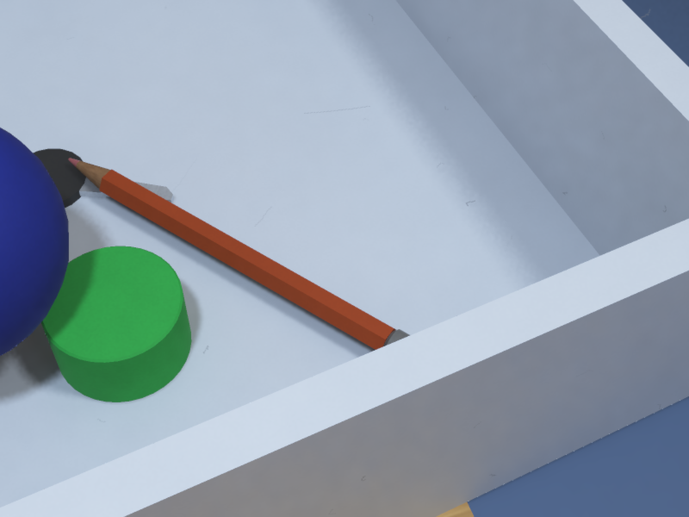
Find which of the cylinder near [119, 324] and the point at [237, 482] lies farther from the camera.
cylinder near [119, 324]
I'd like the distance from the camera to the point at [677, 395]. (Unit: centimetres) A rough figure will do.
30
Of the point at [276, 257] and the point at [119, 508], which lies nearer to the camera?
point at [119, 508]
